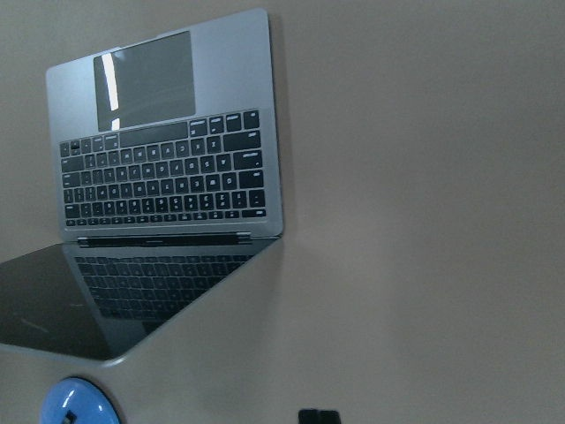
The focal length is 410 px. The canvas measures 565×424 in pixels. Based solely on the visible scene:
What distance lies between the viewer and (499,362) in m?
0.314

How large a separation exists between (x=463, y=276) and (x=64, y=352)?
10.98 inches

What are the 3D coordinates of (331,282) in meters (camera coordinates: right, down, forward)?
(0.043, 0.064, 0.366)

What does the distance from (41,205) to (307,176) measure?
37.0 centimetres

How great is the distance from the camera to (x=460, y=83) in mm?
314

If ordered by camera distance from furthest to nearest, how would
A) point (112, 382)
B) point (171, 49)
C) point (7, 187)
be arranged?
point (7, 187)
point (112, 382)
point (171, 49)

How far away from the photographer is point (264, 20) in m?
0.373

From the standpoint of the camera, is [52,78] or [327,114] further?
[52,78]

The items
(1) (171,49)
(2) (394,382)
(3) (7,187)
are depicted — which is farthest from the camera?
(3) (7,187)

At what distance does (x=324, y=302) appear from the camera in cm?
37.0

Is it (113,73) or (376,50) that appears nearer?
(376,50)

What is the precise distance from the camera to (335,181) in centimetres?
36.0

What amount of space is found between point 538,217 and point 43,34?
1.891 feet

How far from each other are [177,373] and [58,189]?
26.4cm

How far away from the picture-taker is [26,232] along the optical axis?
0.543m

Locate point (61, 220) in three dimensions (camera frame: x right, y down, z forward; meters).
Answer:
(-0.273, 0.012, 0.502)

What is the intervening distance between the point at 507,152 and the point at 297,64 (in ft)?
0.623

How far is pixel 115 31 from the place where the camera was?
1.505 feet

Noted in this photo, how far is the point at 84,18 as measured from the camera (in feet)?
1.567

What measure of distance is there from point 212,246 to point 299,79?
0.578ft

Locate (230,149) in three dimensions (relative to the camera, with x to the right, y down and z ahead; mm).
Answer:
(-51, -59, 393)

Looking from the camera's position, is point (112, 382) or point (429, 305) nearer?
point (429, 305)

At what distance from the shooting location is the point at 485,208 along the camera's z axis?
0.312 meters
